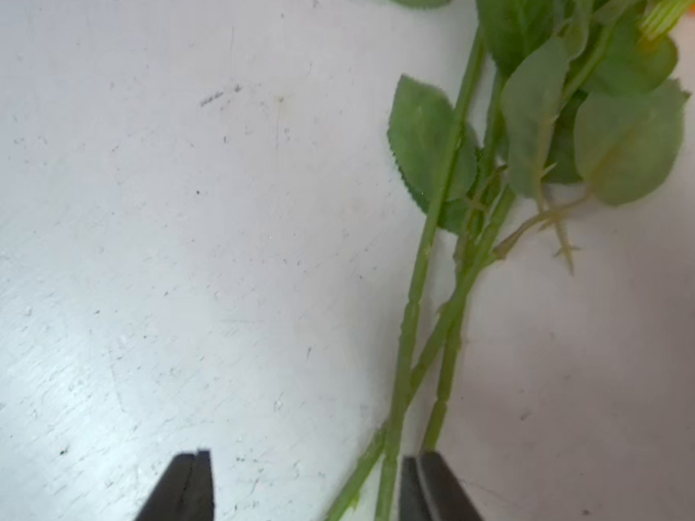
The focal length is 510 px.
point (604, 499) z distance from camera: 21.1 cm.
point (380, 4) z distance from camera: 21.2 cm.
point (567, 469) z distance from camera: 21.0 cm.
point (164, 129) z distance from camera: 19.8 cm.
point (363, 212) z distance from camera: 20.6 cm.
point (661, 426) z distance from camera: 21.5 cm.
